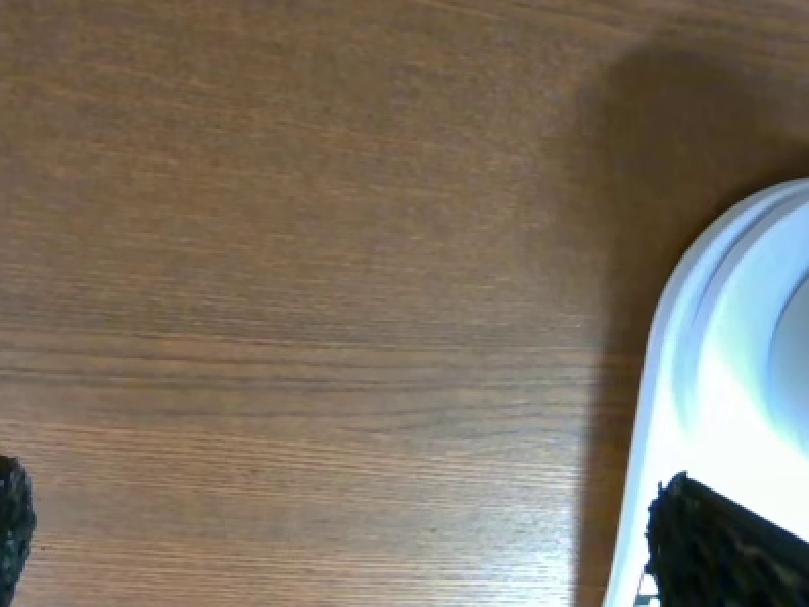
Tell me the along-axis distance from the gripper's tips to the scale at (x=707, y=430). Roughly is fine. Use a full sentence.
Projected onto the approach axis, the distance from the fingertips to the scale at (x=707, y=430) comes to 13 centimetres.
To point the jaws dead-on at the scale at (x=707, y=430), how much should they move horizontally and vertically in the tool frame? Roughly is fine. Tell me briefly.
Go 14 centimetres to the right and 9 centimetres down.
